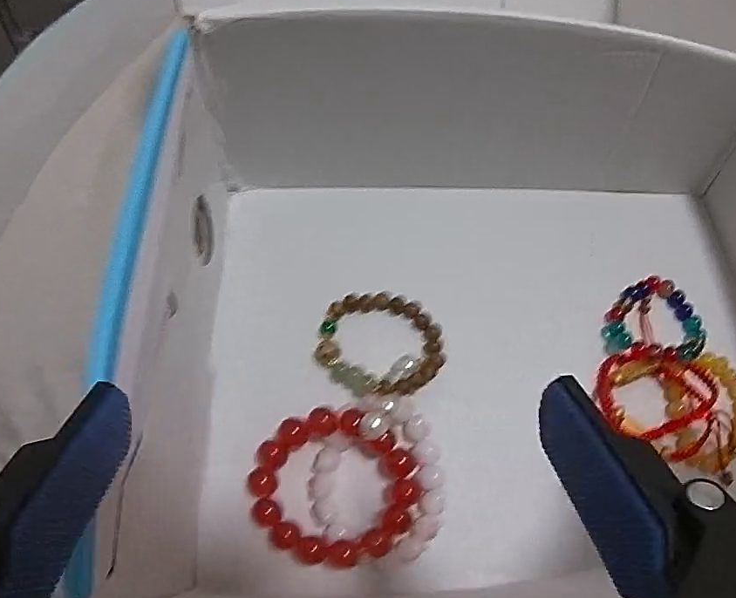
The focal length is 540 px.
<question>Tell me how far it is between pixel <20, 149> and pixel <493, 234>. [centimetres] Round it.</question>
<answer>34</answer>
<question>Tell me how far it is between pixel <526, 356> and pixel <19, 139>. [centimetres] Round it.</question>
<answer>39</answer>
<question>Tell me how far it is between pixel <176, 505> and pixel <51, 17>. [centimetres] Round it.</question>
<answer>62</answer>
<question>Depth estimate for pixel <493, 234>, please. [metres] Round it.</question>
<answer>0.30</answer>
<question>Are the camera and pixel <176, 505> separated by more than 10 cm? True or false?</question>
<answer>true</answer>
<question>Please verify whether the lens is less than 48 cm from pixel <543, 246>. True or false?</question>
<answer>true</answer>
